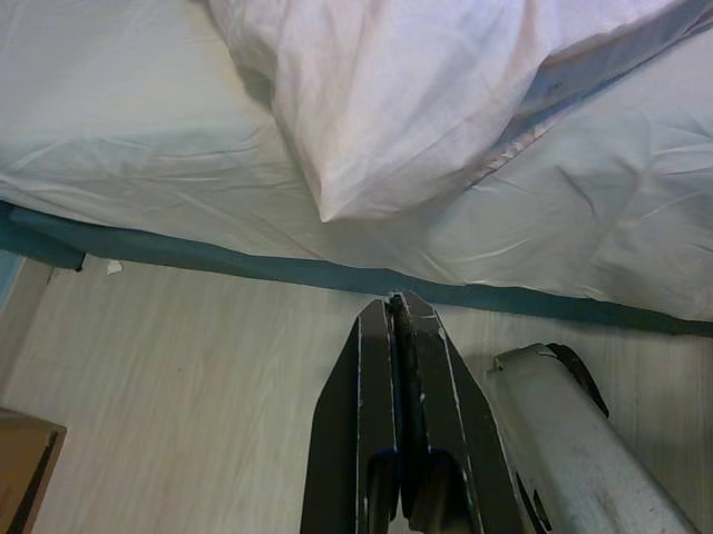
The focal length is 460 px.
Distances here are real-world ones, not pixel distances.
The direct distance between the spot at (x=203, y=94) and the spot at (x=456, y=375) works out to 42.6 centimetres.
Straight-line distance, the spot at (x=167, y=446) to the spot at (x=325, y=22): 73.5 centimetres.
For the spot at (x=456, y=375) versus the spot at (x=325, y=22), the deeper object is the spot at (x=325, y=22).
